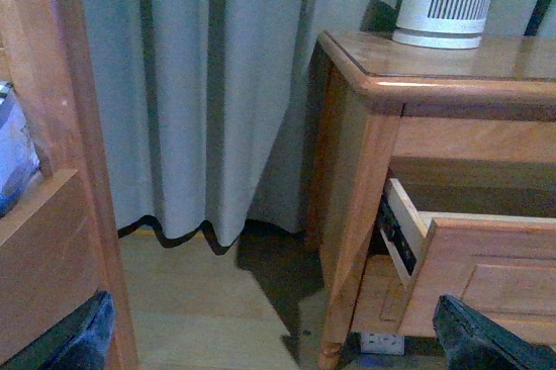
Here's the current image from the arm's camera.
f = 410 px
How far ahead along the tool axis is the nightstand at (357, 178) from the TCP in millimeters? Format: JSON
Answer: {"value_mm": 390}
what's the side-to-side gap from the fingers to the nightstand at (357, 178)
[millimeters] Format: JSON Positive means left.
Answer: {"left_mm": -144}
